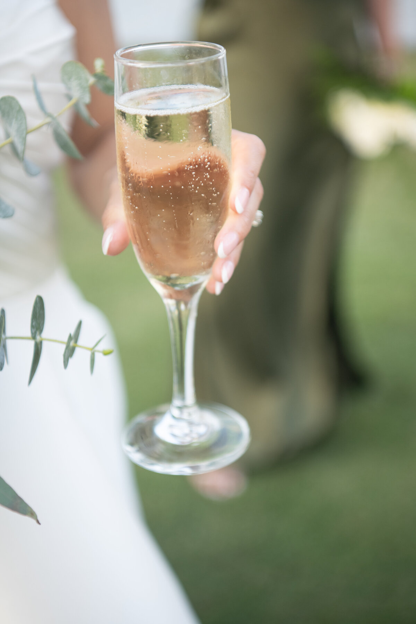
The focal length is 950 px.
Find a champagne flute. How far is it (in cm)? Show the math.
Position in the image: (177, 232)
Edge pixels: (171, 45), (186, 472)
Size in the image = √((186 − 171)² + (472 − 45)²) = 427 px
Actual size ≈ 18.2 cm
Depth = focal length × actual size / size in the image = 950 × 18.2 / 427 = 40.5 cm
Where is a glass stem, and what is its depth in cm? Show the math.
Position in the image: (183, 352)
Edge pixels: (183, 293), (183, 417)
Size in the image = 417 − 293 = 124 px
Actual size ≈ 6.1 cm
Depth = focal length × actual size / size in the image = 950 × 6.1 / 124 = 46.7 cm
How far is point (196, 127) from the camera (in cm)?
39.3
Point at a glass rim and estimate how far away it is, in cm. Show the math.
Position in the image: (169, 45)
Edge pixels: (114, 57), (224, 50)
Size in the image = √((224 − 114)² + (57 − 50)²) = 110 px
Actual size ≈ 4.6 cm
Depth = focal length × actual size / size in the image = 950 × 4.6 / 110 = 39.7 cm
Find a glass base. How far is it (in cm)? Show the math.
Position in the image: (186, 439)
Edge pixels: (123, 444), (249, 435)
Size in the image = √((249 − 123)² + (444 − 435)²) = 126 px
Actual size ≈ 6.3 cm
Depth = focal length × actual size / size in the image = 950 × 6.3 / 126 = 47.5 cm
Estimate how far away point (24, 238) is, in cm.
63.5
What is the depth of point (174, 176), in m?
0.398
